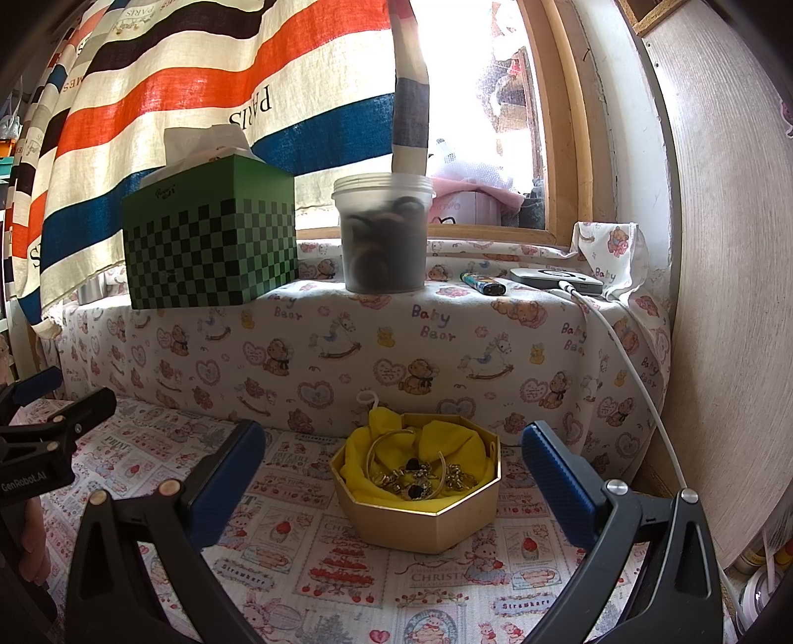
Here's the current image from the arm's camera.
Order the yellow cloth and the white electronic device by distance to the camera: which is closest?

The yellow cloth

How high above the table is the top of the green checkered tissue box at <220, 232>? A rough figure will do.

About 0.26 m

